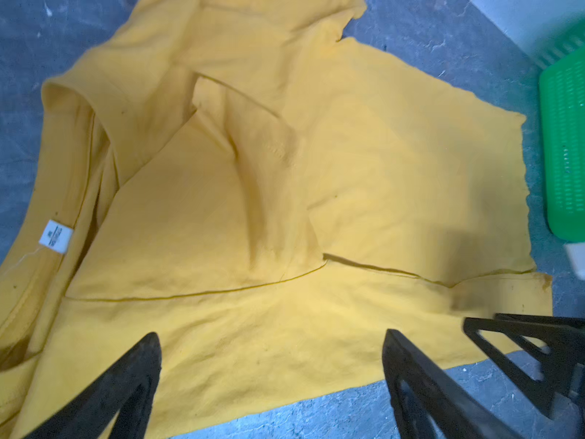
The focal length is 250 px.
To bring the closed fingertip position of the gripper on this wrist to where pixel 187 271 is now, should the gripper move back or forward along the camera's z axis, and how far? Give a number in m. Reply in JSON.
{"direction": "forward", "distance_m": 0.075}

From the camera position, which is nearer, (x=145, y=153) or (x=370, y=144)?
(x=145, y=153)

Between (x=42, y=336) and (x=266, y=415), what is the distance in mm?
160

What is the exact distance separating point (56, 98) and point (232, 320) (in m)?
0.181

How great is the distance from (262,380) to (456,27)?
1.633 ft

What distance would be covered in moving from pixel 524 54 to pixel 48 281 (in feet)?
2.435

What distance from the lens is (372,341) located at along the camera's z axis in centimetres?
25.3

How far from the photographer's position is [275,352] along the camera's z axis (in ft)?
0.662

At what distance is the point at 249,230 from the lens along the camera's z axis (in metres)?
0.196

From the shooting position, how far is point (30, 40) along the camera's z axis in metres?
0.135

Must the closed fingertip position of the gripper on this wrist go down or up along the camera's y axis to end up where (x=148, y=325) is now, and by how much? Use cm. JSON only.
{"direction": "down", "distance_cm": 1.9}

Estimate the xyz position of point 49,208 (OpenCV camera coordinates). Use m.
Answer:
(-0.147, -0.006, 0.136)

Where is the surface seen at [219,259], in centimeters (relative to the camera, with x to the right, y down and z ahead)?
(-5.6, 2.8, 18.4)

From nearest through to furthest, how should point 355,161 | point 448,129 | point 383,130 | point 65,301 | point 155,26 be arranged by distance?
1. point 65,301
2. point 155,26
3. point 355,161
4. point 383,130
5. point 448,129

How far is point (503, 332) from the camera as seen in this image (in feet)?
0.816

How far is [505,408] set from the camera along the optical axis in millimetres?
359

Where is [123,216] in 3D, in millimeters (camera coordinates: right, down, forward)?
(-113, -2, 154)

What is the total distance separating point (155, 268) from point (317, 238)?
0.439ft

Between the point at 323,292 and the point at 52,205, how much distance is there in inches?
8.13

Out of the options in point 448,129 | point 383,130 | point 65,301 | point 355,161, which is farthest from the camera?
point 448,129

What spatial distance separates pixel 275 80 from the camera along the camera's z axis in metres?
0.215

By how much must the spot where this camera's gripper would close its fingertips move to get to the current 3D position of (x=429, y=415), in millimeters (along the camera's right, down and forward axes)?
(46, 4, -23)

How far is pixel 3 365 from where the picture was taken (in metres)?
0.125

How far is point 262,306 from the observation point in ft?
0.649

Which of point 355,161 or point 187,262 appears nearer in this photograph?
point 187,262

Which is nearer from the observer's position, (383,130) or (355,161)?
(355,161)

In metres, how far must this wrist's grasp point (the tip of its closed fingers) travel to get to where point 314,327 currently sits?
0.133
